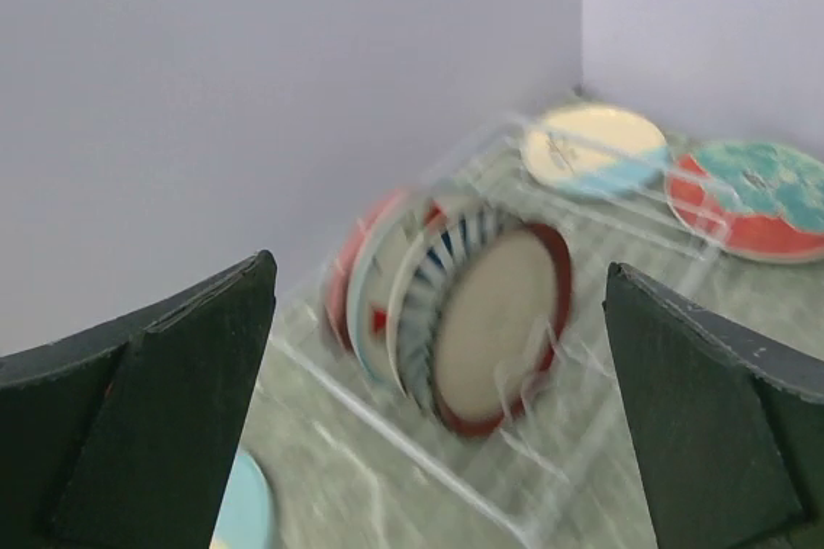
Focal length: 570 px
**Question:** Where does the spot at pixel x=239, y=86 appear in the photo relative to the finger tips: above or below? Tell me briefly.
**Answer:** In the photo, the spot at pixel x=239, y=86 is above the finger tips.

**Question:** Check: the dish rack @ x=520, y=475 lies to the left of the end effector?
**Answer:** no

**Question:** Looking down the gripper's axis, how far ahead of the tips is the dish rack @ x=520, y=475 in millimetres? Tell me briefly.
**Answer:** Estimated 58 millimeters.

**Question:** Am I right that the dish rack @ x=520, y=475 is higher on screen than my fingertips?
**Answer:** No.

